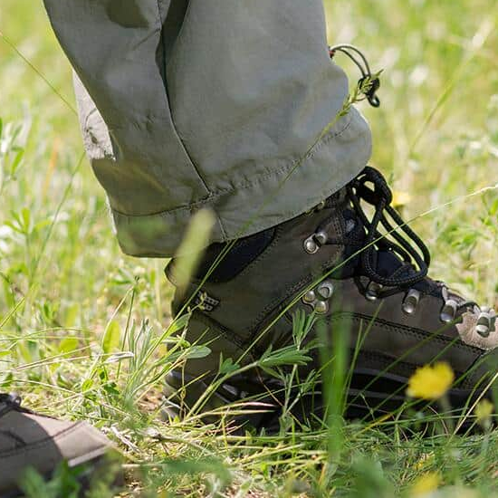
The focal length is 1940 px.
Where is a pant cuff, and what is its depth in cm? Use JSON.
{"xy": [256, 195], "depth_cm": 125.2}
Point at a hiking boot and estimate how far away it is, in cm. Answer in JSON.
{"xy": [354, 316], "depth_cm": 130.1}
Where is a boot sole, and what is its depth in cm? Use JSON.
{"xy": [356, 397], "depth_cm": 130.4}
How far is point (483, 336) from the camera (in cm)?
130.9
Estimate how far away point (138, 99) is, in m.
1.232
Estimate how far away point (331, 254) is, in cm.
129.6
